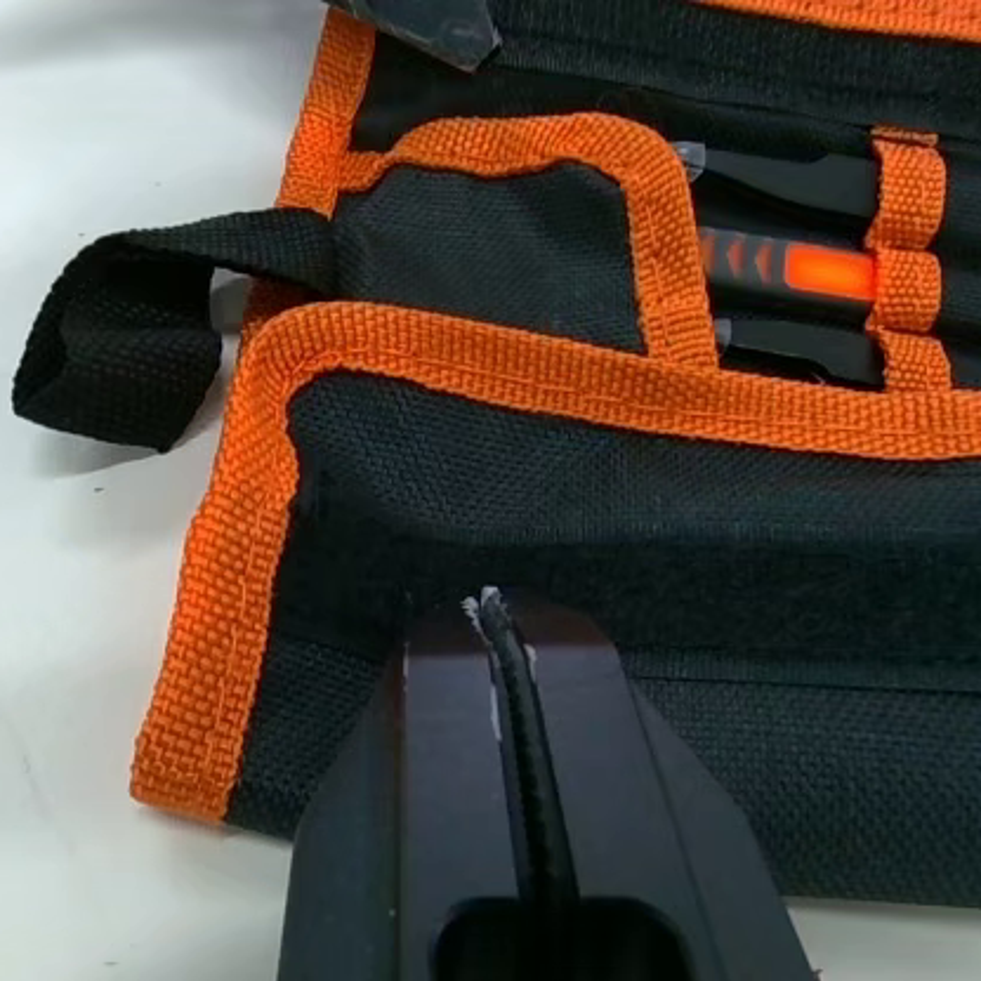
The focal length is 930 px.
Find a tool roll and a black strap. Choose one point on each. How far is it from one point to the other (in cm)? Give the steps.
Tool roll: at (715, 324), depth: about 13.4 cm
Black strap: at (123, 343), depth: about 11.6 cm
Offset in the image plane: about 8.1 cm
Depth offset = 13.4 - 11.6 = 1.8 cm
Straight-line distance = sqrt(offset in the image plane^2 + depth offset^2) = sqrt(8.1^2 + 1.8^2) = 8.3 cm
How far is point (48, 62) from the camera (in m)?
0.17
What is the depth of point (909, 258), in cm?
14.0
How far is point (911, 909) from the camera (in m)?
0.10
